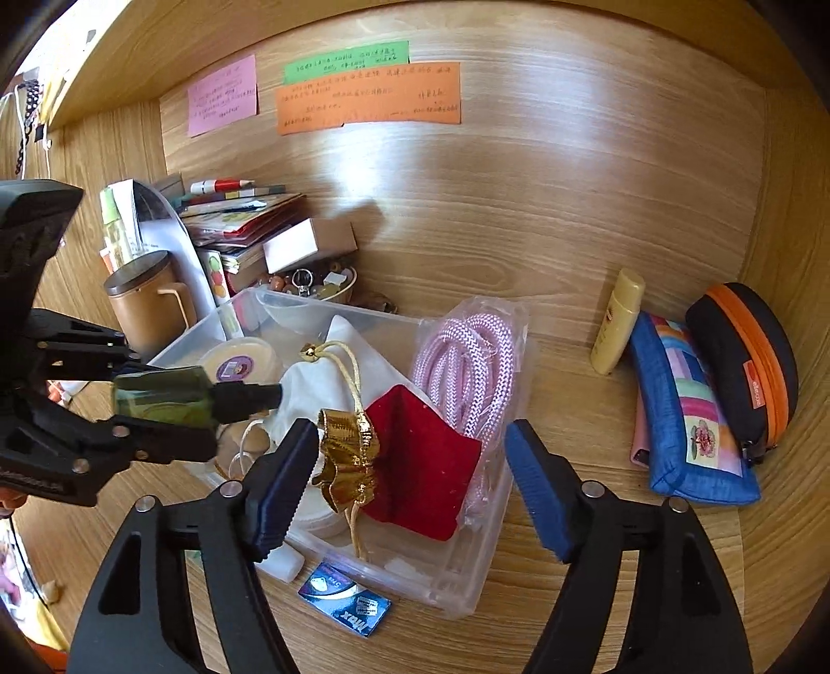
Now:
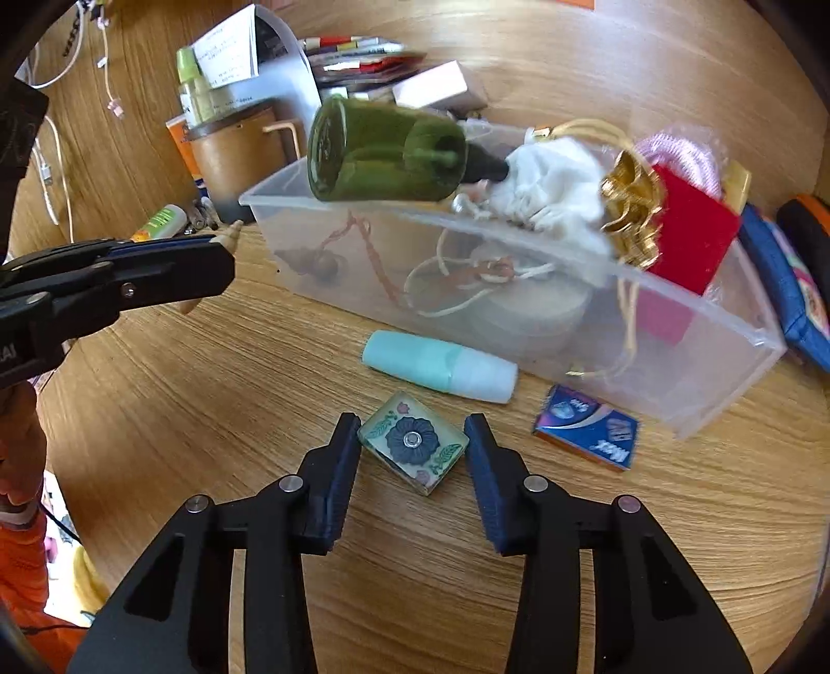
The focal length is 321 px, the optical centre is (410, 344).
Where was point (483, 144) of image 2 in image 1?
[318, 319]
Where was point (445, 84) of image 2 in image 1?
[302, 245]
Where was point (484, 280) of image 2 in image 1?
hidden
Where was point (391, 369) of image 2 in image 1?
hidden
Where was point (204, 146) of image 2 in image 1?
[117, 303]
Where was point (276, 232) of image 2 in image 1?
hidden
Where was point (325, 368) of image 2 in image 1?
hidden
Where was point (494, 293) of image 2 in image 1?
hidden
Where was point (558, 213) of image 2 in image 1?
hidden
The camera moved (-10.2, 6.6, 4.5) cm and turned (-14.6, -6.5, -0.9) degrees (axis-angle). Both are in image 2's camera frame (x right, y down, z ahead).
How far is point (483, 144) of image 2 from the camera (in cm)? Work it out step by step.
Match in image 1: (318, 319)
Lens distortion: too large to triangulate
Estimated depth ≈ 20.7 cm
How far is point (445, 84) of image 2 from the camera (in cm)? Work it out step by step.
Match in image 1: (302, 245)
Lens distortion: too large to triangulate
Estimated depth ≈ 21.4 cm
